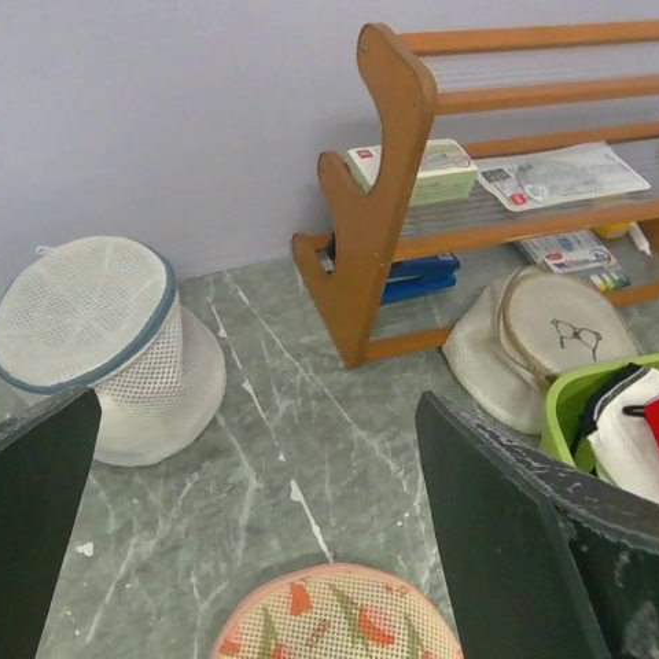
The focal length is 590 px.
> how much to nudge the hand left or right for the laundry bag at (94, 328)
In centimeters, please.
left by 14.5 cm
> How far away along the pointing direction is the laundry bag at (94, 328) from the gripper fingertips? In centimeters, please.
22.1 cm
